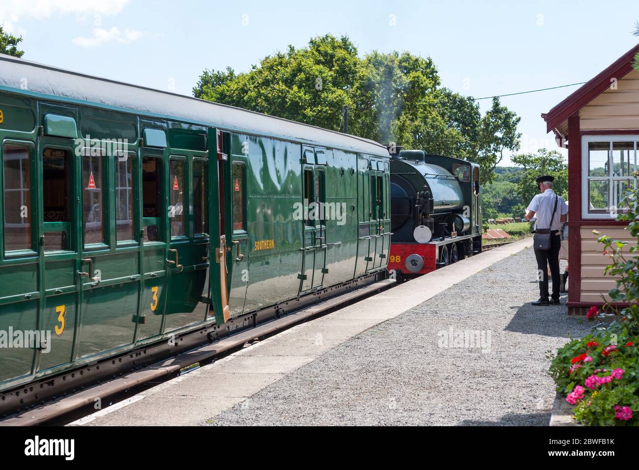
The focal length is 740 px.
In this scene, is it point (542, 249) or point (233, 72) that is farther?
point (233, 72)

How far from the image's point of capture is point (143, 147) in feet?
25.2

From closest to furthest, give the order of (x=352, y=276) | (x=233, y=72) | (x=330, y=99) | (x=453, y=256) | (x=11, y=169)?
(x=11, y=169) → (x=352, y=276) → (x=453, y=256) → (x=330, y=99) → (x=233, y=72)

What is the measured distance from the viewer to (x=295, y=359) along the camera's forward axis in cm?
899

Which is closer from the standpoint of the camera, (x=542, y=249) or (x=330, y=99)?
(x=542, y=249)

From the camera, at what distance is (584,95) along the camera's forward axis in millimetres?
10844

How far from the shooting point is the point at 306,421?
20.5 ft

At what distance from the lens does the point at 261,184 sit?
10.4 m

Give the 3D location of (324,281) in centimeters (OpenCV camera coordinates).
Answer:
(9, 84, 1348)

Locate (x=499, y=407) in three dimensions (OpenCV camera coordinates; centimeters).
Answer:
(161, 154, 662)

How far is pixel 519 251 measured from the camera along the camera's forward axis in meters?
28.5

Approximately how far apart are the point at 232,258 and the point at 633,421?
18.5 ft

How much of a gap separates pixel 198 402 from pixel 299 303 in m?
5.90

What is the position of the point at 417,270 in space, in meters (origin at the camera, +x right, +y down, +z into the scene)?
(2.65, 0.97, 20.12)

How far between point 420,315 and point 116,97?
6857 millimetres

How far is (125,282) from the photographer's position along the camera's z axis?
735cm

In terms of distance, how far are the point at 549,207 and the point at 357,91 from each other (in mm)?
35903

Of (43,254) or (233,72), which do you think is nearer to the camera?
(43,254)

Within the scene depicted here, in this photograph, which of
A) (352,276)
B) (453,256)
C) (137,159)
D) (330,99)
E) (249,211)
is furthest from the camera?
(330,99)

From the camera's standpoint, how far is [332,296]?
14547 mm

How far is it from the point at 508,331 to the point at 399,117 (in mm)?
38091

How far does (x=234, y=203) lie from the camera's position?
379 inches
